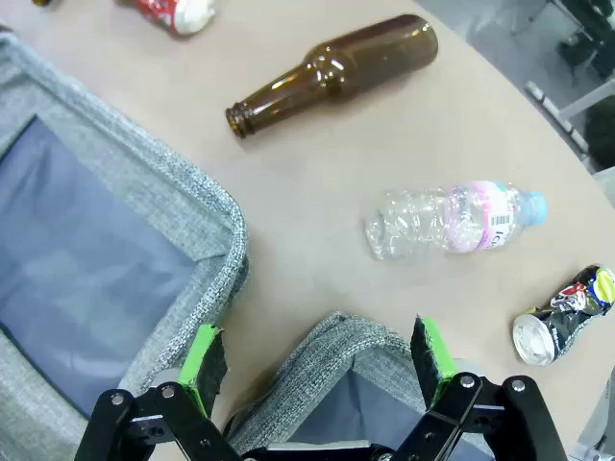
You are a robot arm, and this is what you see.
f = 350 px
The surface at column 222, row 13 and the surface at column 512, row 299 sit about 393 millimeters from each other.
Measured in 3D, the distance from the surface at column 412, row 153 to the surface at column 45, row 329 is 347 millimeters.
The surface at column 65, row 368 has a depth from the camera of 218 millimeters.
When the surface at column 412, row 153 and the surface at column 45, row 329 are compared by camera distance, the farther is the surface at column 412, row 153.
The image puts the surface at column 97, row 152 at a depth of 235 millimeters.
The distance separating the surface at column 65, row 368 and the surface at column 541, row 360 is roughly 408 millimeters.
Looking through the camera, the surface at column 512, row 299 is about 290 millimeters away.
